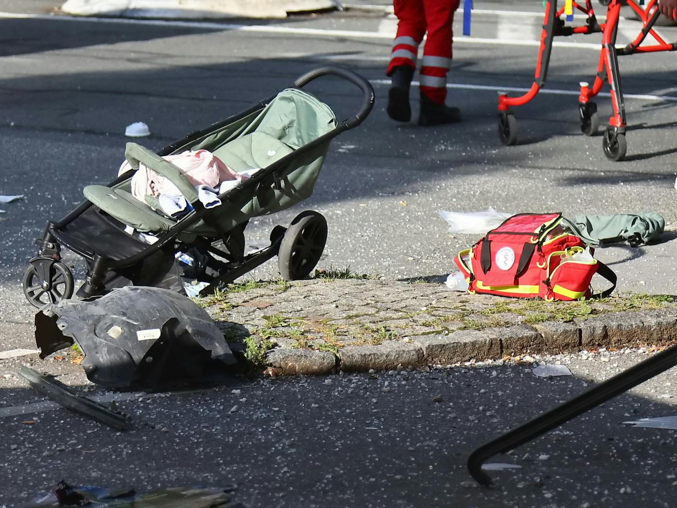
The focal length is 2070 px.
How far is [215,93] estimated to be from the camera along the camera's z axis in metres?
21.2

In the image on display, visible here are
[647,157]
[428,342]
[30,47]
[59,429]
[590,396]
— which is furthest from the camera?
[30,47]

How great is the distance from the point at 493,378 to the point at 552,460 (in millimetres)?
1480

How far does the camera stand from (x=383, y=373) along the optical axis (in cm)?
791

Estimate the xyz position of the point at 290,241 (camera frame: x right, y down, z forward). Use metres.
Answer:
(-0.22, -0.06, 9.65)

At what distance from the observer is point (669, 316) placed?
8602mm

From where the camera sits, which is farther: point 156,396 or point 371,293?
point 371,293

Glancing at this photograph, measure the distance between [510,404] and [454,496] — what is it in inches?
57.4

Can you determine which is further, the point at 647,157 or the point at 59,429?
the point at 647,157

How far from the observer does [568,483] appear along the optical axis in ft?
20.0

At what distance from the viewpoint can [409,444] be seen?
6684 mm

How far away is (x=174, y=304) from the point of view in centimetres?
783

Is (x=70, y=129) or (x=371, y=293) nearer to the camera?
(x=371, y=293)

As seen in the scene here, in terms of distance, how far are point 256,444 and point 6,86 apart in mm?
15671

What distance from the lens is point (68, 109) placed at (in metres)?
19.6

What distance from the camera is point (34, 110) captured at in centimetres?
1952

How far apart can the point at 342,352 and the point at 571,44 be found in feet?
67.6

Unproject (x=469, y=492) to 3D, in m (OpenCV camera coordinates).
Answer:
(0.38, 0.69, 6.00)

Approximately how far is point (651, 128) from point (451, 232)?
6.60 meters

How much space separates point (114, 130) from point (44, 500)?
1227 cm

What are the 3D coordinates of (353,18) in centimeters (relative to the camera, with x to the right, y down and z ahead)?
(23, -374, 3291)

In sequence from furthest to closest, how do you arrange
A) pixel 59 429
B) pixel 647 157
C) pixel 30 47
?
pixel 30 47, pixel 647 157, pixel 59 429

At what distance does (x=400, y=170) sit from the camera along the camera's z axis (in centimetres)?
1552
